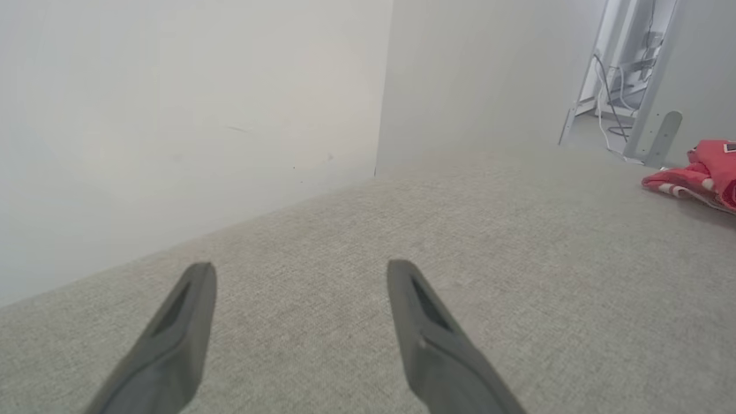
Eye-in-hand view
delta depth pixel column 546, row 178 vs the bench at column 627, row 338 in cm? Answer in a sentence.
Depth-wise, pixel column 546, row 178 exceeds the bench at column 627, row 338 by 20.2 centimetres.

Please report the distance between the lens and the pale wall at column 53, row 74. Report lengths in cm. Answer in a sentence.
Relative to the camera, the pale wall at column 53, row 74 sits at a depth of 31.6 centimetres.

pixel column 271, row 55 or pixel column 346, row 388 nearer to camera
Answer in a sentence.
Of pixel column 271, row 55 and pixel column 346, row 388, the camera is closer to pixel column 346, row 388.

